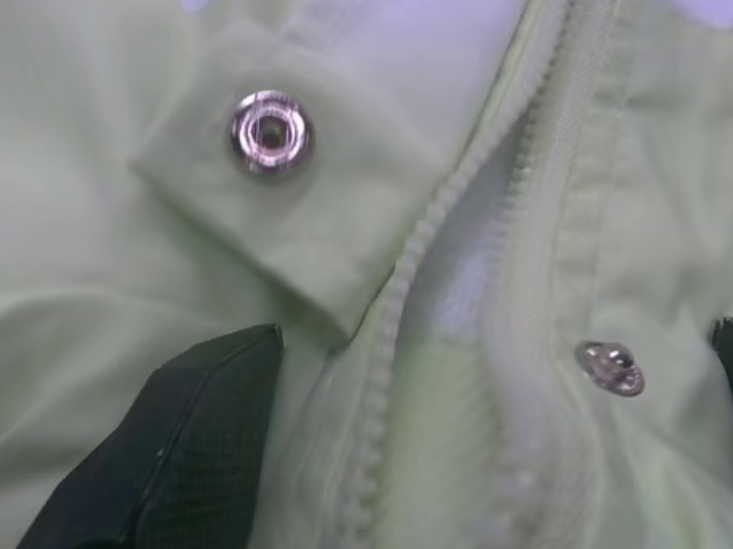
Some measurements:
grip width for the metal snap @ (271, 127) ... 1.1 centimeters
